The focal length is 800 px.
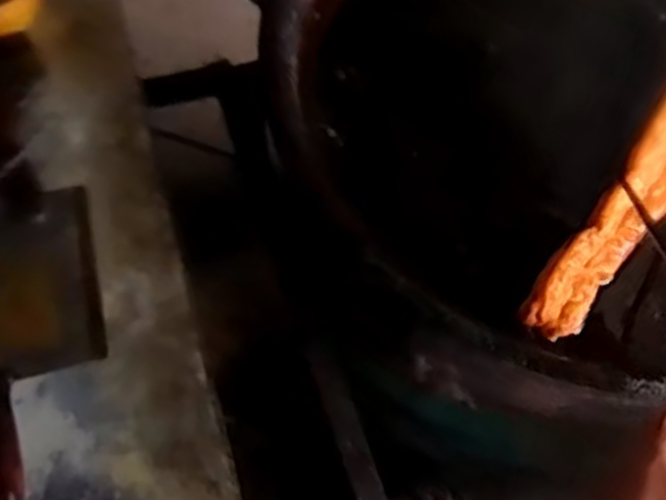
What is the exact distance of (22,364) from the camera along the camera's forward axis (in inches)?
26.24

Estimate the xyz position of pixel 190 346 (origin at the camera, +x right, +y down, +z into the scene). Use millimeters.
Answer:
(-121, 81, 674)

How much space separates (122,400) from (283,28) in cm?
35.2

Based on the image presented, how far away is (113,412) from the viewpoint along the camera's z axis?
65.5 cm

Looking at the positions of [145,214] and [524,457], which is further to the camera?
[524,457]

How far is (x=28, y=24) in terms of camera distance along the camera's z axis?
83.1 centimetres

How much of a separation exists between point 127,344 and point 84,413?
0.067 metres

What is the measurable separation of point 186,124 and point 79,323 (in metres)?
0.485

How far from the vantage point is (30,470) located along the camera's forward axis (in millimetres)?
637

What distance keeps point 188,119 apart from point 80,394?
52.8 centimetres

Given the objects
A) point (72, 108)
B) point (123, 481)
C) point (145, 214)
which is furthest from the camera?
point (72, 108)

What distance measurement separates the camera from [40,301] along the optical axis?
695 mm

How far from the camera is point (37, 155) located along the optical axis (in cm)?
78.2

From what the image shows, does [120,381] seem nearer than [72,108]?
Yes

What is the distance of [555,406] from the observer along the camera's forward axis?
0.833 metres

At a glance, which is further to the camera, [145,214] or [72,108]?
[72,108]

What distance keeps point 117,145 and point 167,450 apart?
0.967ft

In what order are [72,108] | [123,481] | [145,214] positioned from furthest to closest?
[72,108] > [145,214] > [123,481]

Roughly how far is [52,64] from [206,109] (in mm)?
294

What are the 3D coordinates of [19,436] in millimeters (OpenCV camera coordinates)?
(-258, 154, 646)

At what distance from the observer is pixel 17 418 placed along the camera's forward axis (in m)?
0.657

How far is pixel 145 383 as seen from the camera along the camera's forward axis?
2.166ft

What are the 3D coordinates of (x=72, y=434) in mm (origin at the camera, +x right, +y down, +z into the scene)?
(-215, 151, 649)
